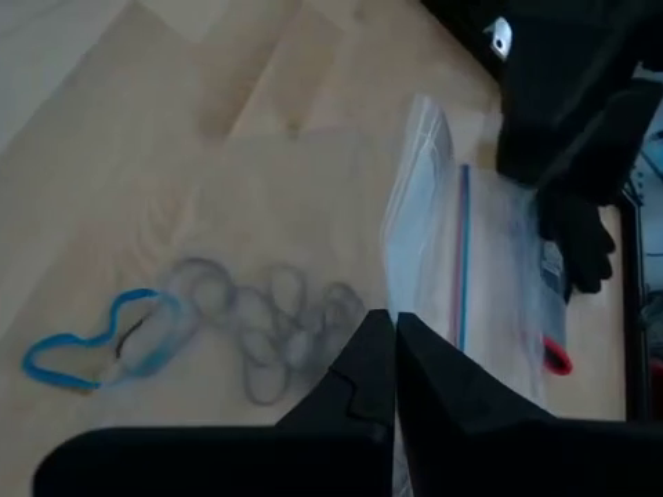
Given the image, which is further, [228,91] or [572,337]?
[572,337]

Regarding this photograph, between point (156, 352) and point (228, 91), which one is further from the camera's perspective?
point (228, 91)

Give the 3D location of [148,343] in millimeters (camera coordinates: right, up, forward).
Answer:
(-92, -48, 228)

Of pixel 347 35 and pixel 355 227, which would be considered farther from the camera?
pixel 347 35

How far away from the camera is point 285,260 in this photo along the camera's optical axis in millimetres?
286

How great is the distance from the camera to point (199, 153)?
270 millimetres

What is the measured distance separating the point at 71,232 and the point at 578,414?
463 millimetres

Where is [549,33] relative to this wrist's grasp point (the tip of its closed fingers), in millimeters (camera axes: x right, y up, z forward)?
(49, 81, 19)

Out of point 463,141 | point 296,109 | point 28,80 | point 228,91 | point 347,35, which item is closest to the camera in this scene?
point 28,80

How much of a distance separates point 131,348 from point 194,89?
159 millimetres

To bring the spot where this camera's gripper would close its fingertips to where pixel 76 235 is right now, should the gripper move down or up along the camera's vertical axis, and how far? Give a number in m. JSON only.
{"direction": "up", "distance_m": 0.026}

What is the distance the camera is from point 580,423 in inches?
1.36

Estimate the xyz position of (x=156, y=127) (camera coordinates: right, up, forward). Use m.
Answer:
(-0.100, 0.069, 0.259)

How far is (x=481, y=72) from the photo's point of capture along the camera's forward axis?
0.490m

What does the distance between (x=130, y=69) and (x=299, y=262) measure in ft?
0.491

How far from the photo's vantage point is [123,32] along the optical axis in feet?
0.857

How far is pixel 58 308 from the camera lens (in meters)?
0.209

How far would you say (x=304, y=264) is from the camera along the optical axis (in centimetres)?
29.4

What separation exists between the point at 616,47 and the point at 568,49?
0.041ft

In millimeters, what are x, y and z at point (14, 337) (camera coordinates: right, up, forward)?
(-138, -39, 197)

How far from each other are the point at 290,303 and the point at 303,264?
1.09 inches

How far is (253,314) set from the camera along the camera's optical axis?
0.868 ft

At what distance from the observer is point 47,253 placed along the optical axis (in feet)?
0.697

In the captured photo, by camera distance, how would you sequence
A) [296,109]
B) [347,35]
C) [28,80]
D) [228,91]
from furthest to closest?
1. [347,35]
2. [296,109]
3. [228,91]
4. [28,80]

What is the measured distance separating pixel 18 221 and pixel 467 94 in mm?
408

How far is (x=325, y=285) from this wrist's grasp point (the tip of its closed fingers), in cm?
19.1

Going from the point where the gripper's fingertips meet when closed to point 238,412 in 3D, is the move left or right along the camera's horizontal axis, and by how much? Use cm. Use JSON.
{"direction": "left", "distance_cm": 6.4}
